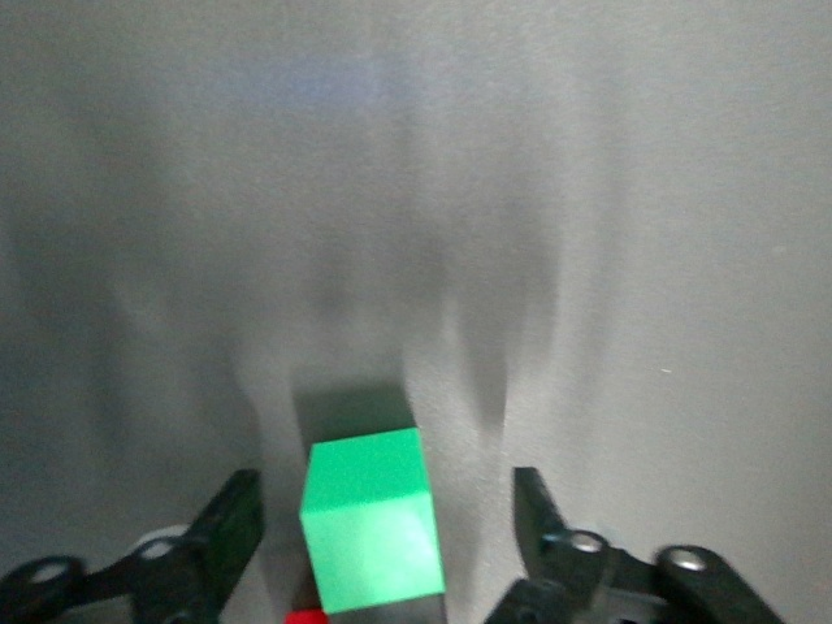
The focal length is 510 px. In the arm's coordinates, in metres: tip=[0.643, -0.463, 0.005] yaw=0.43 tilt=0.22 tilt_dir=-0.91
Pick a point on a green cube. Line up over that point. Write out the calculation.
Green cube: pixel (371, 521)
Spot straight below the gripper: (388, 508)
Gap right in the picture ≈ -0.003 m
Gap up in the picture ≈ 0.019 m, ignoring height (the point only appears below the landing spot because of the viewpoint)
Picture right, in the arm's axes = (cos(yaw), sin(yaw)) = (cos(0.43), sin(0.43)) = (0.909, 0.417)
Picture up, in the arm's axes = (-sin(yaw), cos(yaw)) = (-0.417, 0.909)
Move = gap right · picture right + gap up · picture up = -0.003 · (0.909, 0.417) + 0.019 · (-0.417, 0.909) = (-0.011, 0.016) m
Target = tip + move = (0.643, -0.463) + (-0.011, 0.016) = (0.632, -0.447) m
Length of the move = √((-0.011)² + 0.016²) = 0.019 m
Lined up before moving (within 0.02 m)? 0.019 < 0.02, so yes
